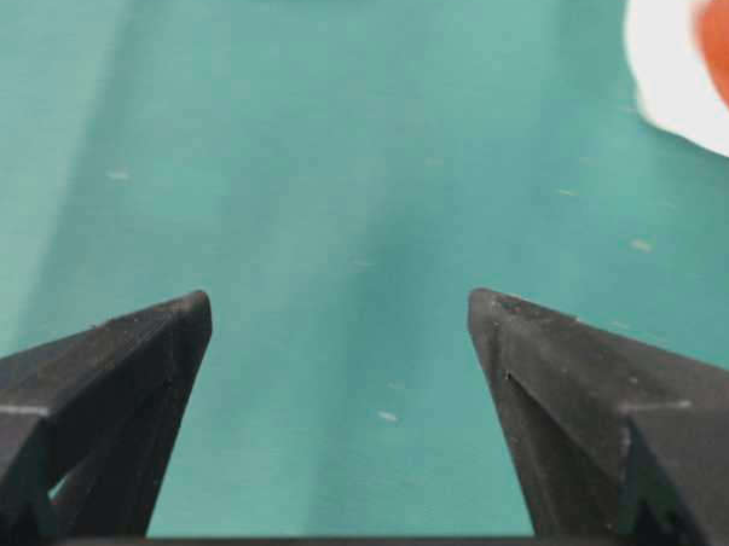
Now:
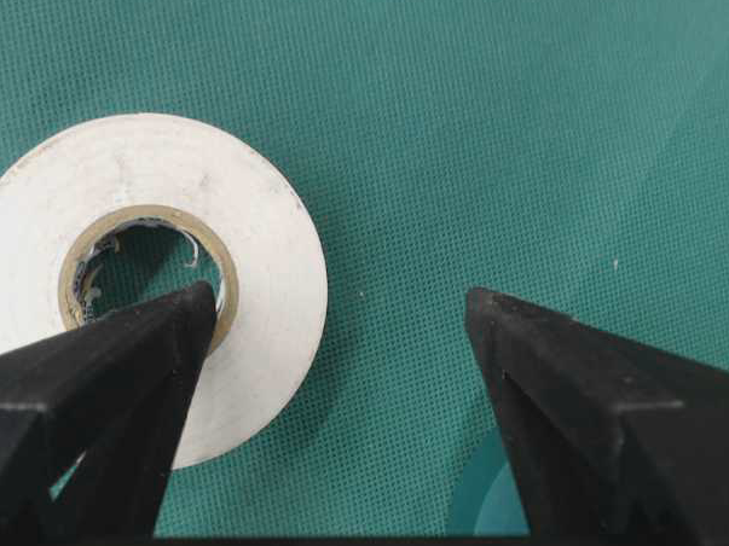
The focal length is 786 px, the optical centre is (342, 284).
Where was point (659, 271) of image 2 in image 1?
out of view
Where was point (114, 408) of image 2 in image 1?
on the gripper
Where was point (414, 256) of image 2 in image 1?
out of view
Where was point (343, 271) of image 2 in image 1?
out of view
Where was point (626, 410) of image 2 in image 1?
on the gripper
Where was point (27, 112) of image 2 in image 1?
out of view
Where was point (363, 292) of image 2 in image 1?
out of view
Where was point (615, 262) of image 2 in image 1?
out of view
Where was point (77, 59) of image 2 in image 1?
out of view
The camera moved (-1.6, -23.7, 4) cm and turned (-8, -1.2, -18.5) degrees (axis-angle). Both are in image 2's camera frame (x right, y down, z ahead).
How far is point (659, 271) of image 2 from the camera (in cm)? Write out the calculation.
In image 1: out of view, so can't triangulate
Estimated depth ~ 20.8 cm
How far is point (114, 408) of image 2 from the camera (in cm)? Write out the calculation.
In image 1: it moves with the camera, so can't triangulate
Estimated depth ~ 10.4 cm
